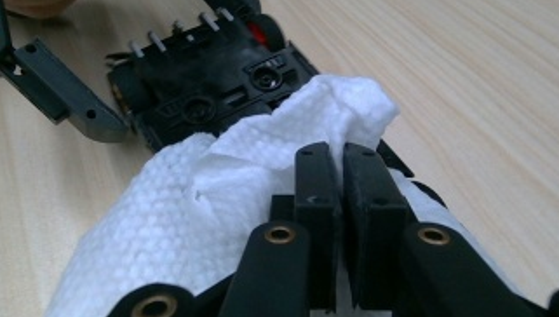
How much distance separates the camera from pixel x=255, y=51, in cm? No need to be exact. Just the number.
15
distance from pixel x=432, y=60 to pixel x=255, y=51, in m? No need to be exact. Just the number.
0.10
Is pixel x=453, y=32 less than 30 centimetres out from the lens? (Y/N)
Y
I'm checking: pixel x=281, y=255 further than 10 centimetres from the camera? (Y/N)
N
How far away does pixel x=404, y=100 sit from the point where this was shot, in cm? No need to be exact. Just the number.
18
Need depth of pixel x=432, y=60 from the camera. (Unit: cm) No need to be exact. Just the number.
19
